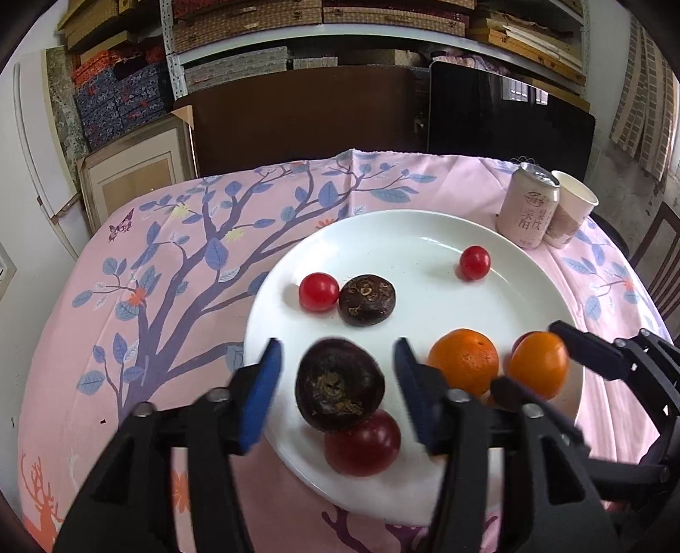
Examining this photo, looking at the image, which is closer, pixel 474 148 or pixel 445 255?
pixel 445 255

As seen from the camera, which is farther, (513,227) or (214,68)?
(214,68)

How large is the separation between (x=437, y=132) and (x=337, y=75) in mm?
401

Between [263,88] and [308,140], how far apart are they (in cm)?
26.2

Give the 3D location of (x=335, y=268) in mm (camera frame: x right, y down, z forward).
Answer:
(-4, -7, 225)

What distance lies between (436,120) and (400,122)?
5.45 inches

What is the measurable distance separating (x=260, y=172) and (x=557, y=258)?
17.26 inches

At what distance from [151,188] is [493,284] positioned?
1.109 meters

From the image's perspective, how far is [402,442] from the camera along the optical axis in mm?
136

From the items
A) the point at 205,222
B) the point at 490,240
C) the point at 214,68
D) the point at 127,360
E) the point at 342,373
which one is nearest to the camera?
the point at 342,373

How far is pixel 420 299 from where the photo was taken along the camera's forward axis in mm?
211

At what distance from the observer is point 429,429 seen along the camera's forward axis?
0.065 meters

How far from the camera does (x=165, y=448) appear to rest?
0.179ft

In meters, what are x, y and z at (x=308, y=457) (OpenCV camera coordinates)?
(-0.016, 0.094, 0.115)

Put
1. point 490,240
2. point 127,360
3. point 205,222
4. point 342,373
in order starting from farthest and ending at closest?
1. point 205,222
2. point 490,240
3. point 127,360
4. point 342,373

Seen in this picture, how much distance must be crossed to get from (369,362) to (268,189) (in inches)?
11.60

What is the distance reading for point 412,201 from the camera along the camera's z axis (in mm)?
315

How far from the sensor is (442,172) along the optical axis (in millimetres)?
371

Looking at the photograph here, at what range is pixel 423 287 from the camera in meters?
0.219

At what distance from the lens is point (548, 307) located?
6.91 inches

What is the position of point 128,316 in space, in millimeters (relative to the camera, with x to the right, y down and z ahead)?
(-218, 40, 207)

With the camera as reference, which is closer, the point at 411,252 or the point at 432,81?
the point at 411,252

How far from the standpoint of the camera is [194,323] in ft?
0.665
